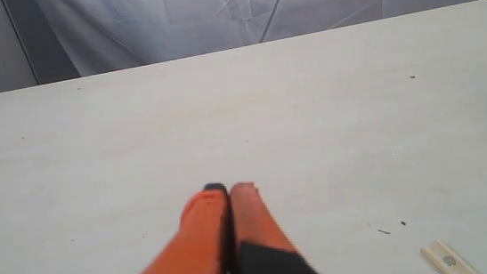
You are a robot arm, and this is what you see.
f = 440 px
pre-approach gripper alignment for the plain wooden stick ... Right 6.0 in, down 5.6 in
axial distance tip to the plain wooden stick ... 5.7 in
